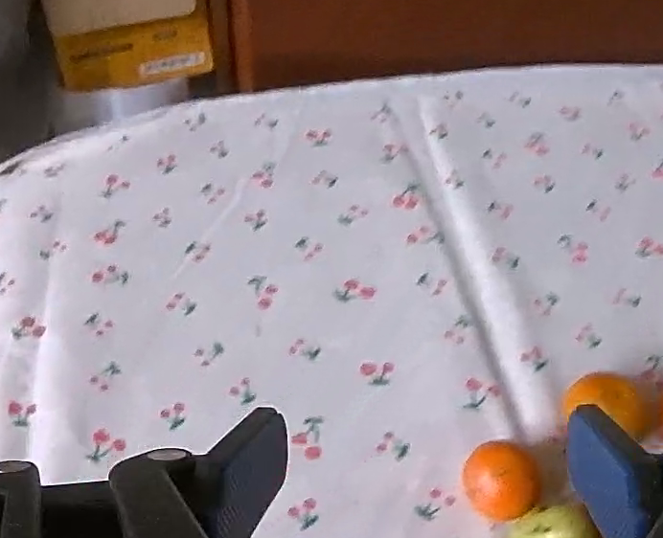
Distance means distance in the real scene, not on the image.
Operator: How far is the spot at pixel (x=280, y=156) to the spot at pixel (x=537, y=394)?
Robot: 19.3cm
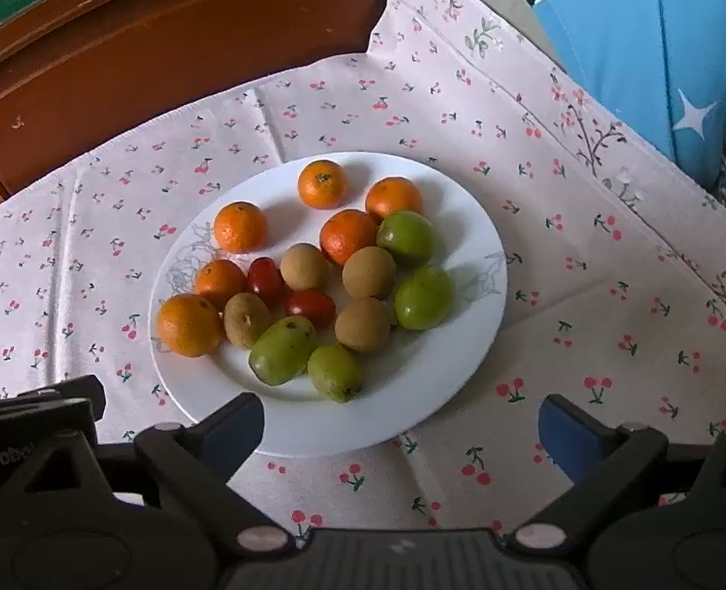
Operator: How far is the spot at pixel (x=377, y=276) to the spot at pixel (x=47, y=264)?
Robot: 28.3cm
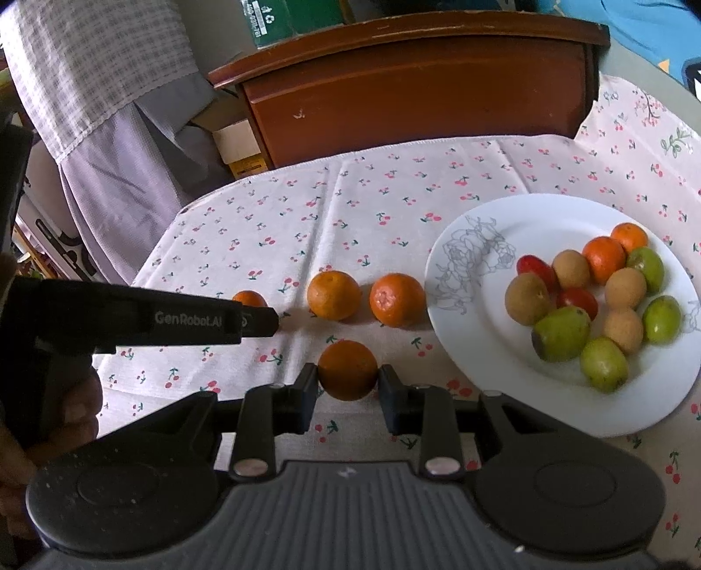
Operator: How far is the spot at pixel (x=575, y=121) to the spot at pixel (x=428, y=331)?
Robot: 36.1cm
